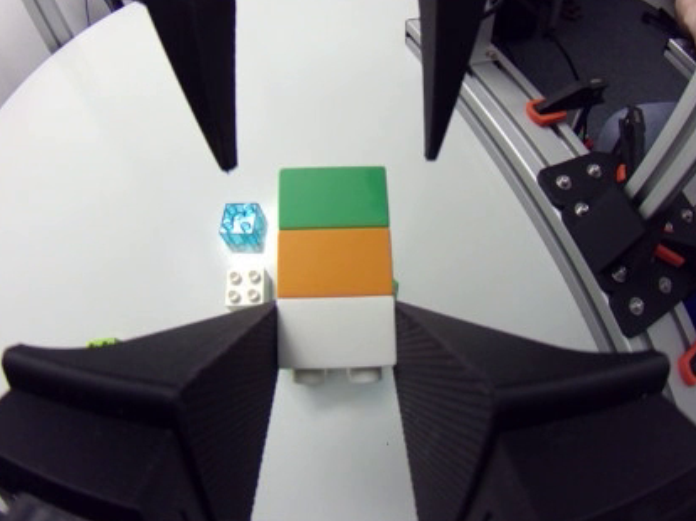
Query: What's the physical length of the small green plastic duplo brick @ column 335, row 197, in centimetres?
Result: Looks like 3.0 centimetres.
